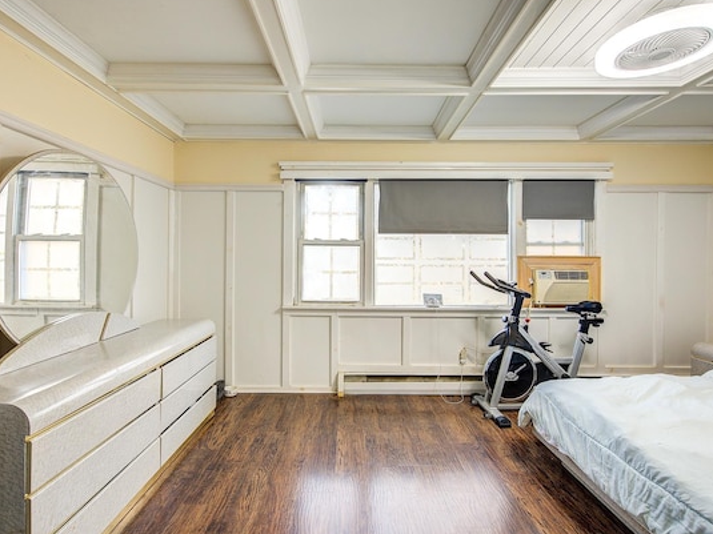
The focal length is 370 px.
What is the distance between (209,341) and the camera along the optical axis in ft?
10.3

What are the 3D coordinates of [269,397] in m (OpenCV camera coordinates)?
(-0.84, 1.27, 3.59)

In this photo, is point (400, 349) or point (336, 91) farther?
point (400, 349)

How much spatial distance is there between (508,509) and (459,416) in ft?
3.86

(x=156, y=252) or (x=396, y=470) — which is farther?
(x=156, y=252)

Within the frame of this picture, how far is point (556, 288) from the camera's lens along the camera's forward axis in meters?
3.59

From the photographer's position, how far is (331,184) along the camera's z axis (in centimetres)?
372

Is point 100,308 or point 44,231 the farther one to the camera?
point 100,308

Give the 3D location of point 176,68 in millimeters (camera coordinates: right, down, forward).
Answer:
(-1199, -1325, 2450)

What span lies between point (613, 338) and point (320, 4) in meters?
3.90

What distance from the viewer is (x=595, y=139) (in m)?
3.57

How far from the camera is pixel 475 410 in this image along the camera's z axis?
3300mm

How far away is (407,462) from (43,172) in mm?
2777

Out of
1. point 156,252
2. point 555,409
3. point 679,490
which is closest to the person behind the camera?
point 679,490

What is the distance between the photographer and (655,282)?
3652 mm

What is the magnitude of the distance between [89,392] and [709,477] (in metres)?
2.56

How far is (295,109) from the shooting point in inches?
114

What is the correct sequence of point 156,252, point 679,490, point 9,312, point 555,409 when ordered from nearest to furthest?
point 679,490 < point 9,312 < point 555,409 < point 156,252

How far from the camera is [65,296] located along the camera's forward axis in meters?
2.11

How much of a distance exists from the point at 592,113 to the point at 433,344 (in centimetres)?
254

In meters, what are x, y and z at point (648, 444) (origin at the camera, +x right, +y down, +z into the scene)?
(1.31, 0.79, 1.63)

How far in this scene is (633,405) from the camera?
6.74ft

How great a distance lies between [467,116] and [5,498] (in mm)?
3512
